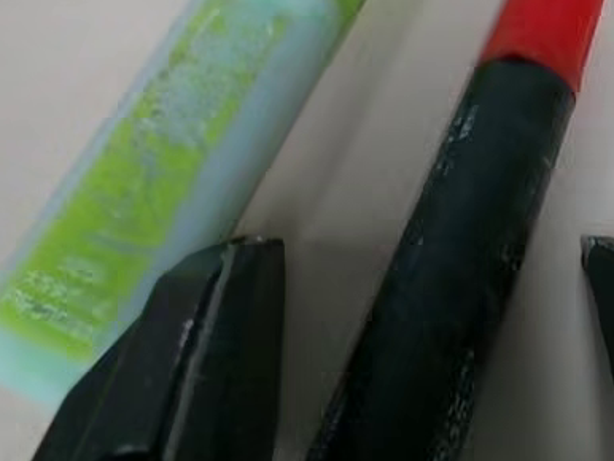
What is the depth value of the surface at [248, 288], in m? 0.08 metres
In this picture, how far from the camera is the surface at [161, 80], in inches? 4 inches
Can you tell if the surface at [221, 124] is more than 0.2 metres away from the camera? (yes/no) No
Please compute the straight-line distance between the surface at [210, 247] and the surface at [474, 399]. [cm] 4 centimetres
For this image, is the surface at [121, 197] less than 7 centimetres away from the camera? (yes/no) No
